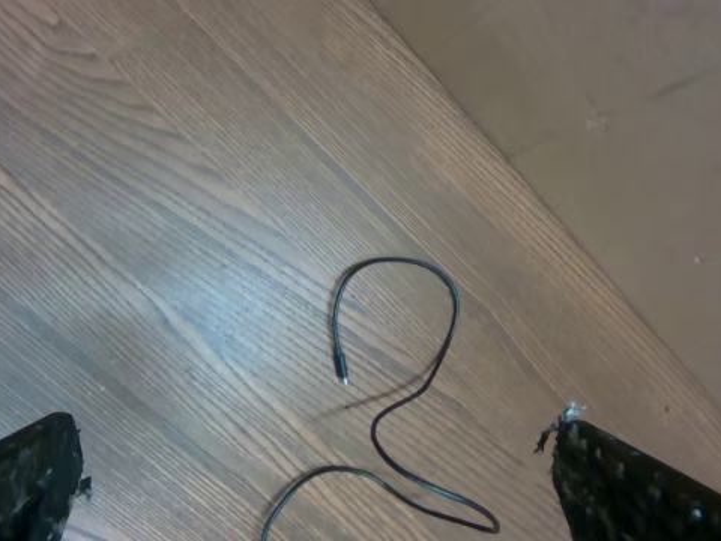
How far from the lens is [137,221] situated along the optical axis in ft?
1.33

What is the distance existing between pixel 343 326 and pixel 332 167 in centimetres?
15.9

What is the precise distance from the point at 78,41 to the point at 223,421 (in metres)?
0.35

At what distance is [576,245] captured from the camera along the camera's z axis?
62.2cm

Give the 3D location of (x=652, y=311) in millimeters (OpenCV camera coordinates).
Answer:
(369, 52, 644)

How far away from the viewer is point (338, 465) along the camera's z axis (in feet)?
1.54

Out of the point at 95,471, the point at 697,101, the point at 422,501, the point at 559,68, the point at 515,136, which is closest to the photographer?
the point at 95,471

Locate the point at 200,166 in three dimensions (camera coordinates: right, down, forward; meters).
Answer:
(-0.145, -0.094, 0.432)

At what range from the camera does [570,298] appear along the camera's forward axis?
611 millimetres

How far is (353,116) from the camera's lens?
1.649 feet

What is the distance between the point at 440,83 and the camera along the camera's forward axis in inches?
21.75

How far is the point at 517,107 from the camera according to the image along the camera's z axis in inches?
20.54

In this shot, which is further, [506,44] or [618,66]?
[506,44]

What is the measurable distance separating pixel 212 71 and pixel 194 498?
0.38m

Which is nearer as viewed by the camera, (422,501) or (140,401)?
(140,401)

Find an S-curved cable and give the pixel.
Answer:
(397,260)

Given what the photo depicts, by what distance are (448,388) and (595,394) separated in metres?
0.22

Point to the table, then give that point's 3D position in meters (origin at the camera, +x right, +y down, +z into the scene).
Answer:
(111, 196), at (-0.211, -0.063, 0.398)

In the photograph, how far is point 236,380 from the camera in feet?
1.42
